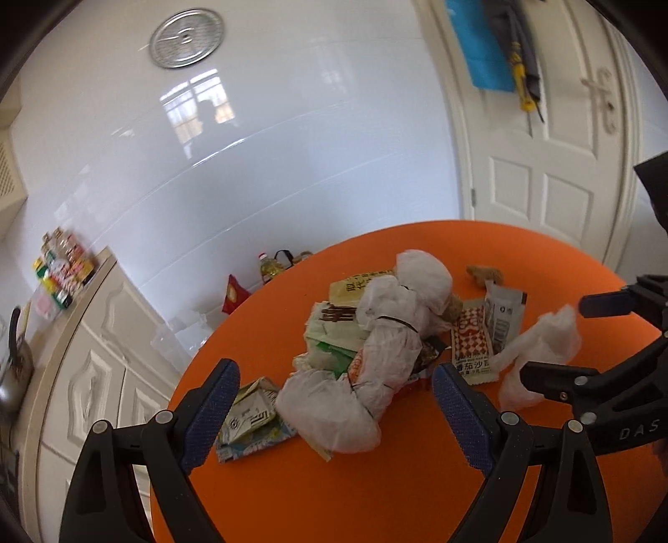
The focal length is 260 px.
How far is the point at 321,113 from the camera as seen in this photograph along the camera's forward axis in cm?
96.9

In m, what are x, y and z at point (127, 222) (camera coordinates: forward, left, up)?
(0.832, 0.883, 0.271)

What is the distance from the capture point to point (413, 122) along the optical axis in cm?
114.5

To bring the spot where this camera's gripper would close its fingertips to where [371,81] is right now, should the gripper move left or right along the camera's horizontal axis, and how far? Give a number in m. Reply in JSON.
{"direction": "right", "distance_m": 0.155}

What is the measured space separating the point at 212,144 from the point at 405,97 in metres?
0.933

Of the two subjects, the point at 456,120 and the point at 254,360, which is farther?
the point at 456,120

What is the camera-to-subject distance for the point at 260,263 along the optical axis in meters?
1.220

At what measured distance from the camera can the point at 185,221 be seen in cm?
96.4

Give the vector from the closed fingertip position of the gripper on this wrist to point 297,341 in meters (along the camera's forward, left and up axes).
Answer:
(0.283, 0.064, -0.052)

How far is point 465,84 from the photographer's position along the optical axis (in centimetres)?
91.5

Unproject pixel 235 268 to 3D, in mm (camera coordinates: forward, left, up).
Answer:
(1177, 476, 85)

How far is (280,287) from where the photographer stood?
0.528m

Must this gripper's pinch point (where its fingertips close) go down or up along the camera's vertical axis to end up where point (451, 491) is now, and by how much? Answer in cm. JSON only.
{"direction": "down", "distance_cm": 17.7}

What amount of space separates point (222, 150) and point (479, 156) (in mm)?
1263

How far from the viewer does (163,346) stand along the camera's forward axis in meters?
0.929

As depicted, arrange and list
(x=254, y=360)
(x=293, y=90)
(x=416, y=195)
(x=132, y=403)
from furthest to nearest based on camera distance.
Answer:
1. (x=416, y=195)
2. (x=293, y=90)
3. (x=132, y=403)
4. (x=254, y=360)

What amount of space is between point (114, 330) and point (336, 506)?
931 mm

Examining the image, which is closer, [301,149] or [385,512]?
[385,512]

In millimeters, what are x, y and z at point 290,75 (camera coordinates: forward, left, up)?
(823, 194, 861)

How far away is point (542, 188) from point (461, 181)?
56.8cm

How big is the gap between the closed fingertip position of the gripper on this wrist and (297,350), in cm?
28.5

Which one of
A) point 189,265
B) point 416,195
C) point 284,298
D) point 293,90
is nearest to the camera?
point 284,298

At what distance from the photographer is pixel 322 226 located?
125.9 cm

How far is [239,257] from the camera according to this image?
3.791 ft

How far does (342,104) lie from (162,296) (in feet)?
3.953

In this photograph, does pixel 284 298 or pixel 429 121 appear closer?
pixel 284 298

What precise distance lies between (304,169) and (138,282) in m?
0.920
